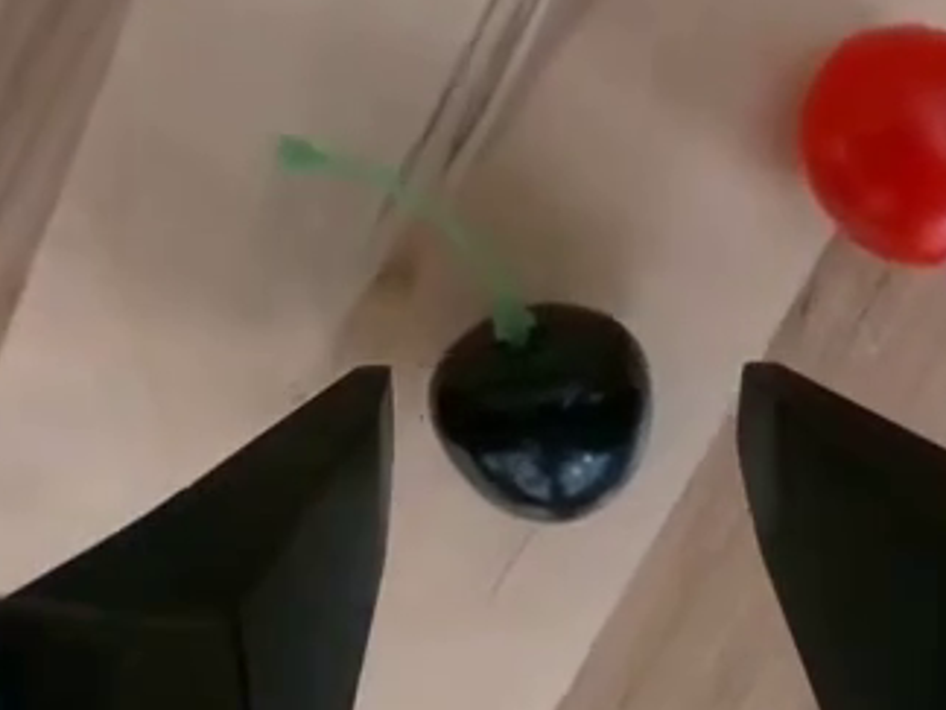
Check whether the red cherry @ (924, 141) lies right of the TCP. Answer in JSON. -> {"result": true}
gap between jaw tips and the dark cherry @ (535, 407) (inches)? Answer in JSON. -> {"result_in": 0.3}
